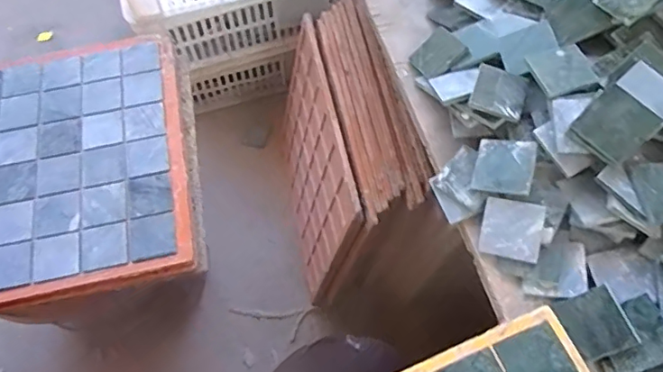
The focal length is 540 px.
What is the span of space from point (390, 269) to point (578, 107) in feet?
1.668

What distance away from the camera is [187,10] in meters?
0.927

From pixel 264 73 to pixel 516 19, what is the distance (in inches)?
27.33

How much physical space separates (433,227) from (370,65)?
0.954 ft

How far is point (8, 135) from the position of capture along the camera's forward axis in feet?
2.201

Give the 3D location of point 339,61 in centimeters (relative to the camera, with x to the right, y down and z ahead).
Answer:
(1.2, -18.4, 78.5)

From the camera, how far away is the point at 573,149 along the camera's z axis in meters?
0.455

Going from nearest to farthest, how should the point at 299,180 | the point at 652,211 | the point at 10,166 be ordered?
1. the point at 652,211
2. the point at 10,166
3. the point at 299,180

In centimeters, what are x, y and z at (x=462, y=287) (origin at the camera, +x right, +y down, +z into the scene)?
(20.9, 16.2, 87.1)

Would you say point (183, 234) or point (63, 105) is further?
point (63, 105)

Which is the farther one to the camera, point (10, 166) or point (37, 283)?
point (10, 166)

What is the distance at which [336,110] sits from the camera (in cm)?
75.1

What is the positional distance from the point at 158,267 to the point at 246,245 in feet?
1.360

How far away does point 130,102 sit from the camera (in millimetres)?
702

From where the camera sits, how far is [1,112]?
682 mm

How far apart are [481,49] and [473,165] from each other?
0.132 meters

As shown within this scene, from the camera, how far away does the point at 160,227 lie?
2.005 feet

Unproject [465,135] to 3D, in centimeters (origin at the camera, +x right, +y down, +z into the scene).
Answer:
(13.0, -4.9, 52.1)

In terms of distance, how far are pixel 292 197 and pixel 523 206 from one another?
23.60 inches

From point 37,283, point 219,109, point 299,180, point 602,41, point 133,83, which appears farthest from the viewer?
point 219,109

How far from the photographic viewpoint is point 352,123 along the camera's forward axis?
2.402 feet

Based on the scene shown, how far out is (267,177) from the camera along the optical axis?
111.6 cm

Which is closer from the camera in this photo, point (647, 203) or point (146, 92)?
point (647, 203)
